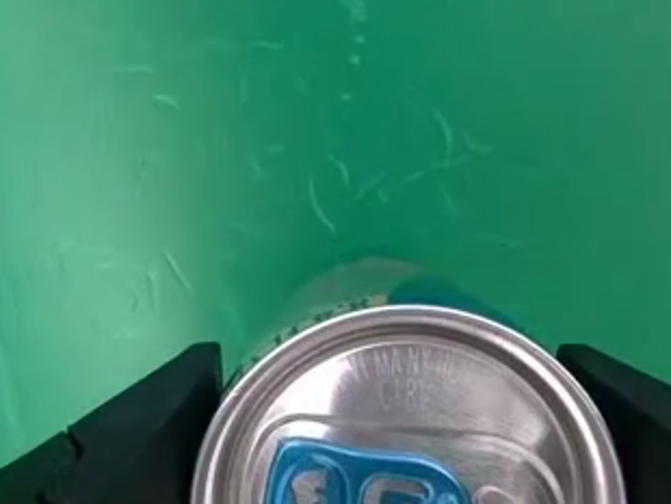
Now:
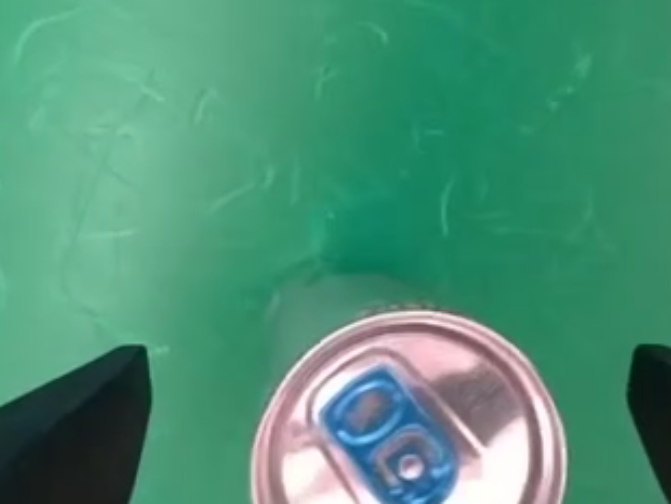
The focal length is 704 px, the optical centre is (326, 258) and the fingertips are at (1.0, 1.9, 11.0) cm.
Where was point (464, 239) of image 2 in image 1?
[354, 224]
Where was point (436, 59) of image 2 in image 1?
[231, 88]
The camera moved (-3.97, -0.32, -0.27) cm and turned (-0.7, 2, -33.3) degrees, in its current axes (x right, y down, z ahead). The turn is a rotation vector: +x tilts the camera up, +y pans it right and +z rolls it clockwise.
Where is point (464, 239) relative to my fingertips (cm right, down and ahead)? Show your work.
Same point in image 1: (354, 224)
Lens distortion: small
With the camera's turn undone = (354, 224) rotated by (0.7, -2, 33.3) degrees = (347, 230)
Shift in x = 347 - 464 = -117 px
Pixels from centre = 347 - 326 = 21 px
Depth = (focal length * move right - pixels from centre * move ahead) / shift = (704 * (-3.97) - 21 * (-0.27)) / (-117) = (-2794.88 - (-5.67)) / (-117) = -2789.21 / (-117) = 23.8 cm
Right of the camera = (x - centre x) * depth / focal length = (464 - 326) * 23.8 / 704 = 4.7 cm
Down from the camera = (y - centre y) * depth / focal length = (239 - 258) * 23.8 / 704 = -0.6 cm
Offset = (right, down, depth) - fingertips = (4.7, -0.6, 23.8) - (1.0, 1.9, 11.0) = (3.7, -2.5, 12.8) cm
Between the fingers? no
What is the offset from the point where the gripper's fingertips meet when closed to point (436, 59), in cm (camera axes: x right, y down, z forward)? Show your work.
Same point in image 1: (231, 88)
Lens distortion: small
With the camera's turn undone = (231, 88) rotated by (0.7, -2, 33.3) degrees = (319, 47)
Shift in x = 319 - 436 = -117 px
Pixels from centre = 319 - 326 = -7 px
Depth = (focal length * move right - pixels from centre * move ahead) / shift = (704 * (-3.97) - (-7) * (-0.27)) / (-117) = (-2794.88 - 1.89) / (-117) = -2796.77 / (-117) = 23.9 cm
Right of the camera = (x - centre x) * depth / focal length = (436 - 326) * 23.9 / 704 = 3.7 cm
Down from the camera = (y - centre y) * depth / focal length = (59 - 258) * 23.9 / 704 = -6.8 cm
Offset = (right, down, depth) - fingertips = (3.7, -6.8, 23.9) - (1.0, 1.9, 11.0) = (2.7, -8.7, 12.9) cm
Between the fingers? no
